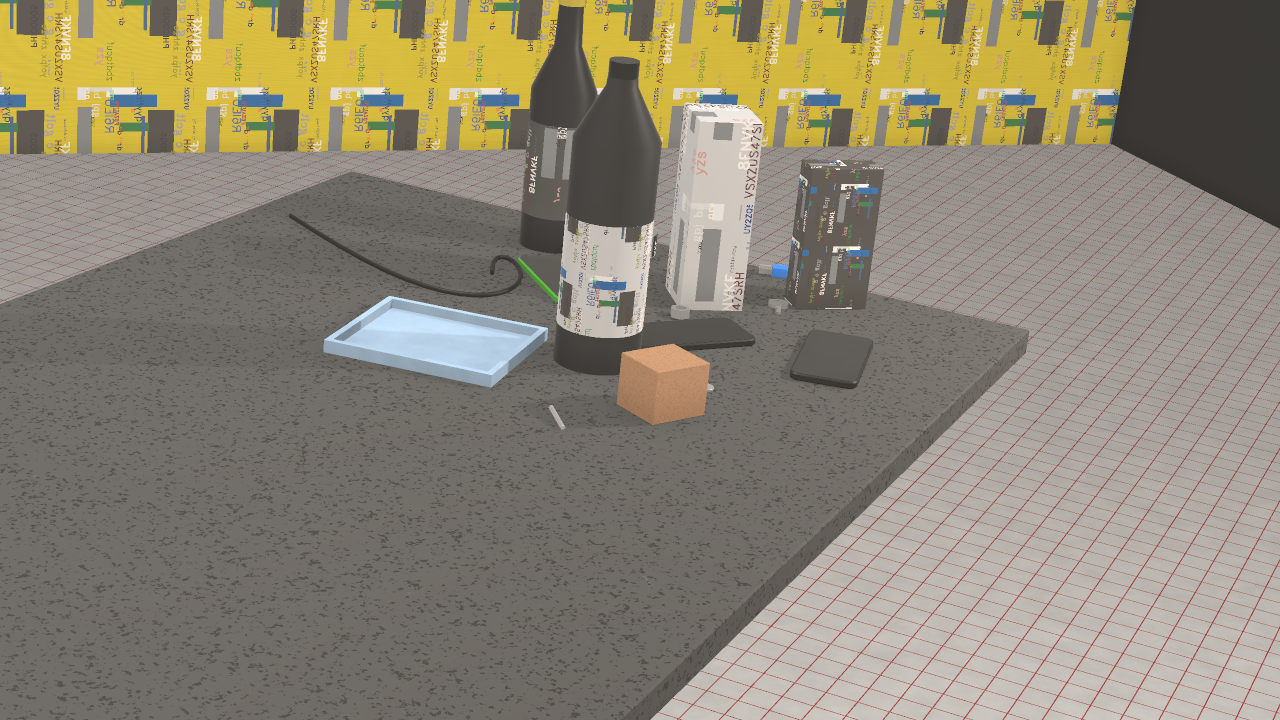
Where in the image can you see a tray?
(437,341)

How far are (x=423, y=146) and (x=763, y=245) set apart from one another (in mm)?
1039

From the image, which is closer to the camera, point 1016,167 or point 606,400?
point 606,400

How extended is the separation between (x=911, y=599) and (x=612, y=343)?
1549mm

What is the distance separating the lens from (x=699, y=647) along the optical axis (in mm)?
1726

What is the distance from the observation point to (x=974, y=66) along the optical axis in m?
6.433

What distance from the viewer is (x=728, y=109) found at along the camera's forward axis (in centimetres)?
243.9

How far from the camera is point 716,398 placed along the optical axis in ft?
7.267

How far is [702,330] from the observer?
2.375 meters

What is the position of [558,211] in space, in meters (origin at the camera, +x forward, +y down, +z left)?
(2.582, -0.171, 0.094)

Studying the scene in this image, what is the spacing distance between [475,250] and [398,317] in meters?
0.266

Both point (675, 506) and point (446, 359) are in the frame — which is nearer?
point (675, 506)

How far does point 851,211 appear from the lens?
246.9cm

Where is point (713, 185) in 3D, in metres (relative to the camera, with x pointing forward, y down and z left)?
(2.410, -0.187, -0.079)

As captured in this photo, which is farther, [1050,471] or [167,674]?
[1050,471]

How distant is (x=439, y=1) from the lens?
577.5 cm

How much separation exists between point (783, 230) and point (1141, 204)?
3.781 feet

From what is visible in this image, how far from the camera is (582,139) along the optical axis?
217.8cm
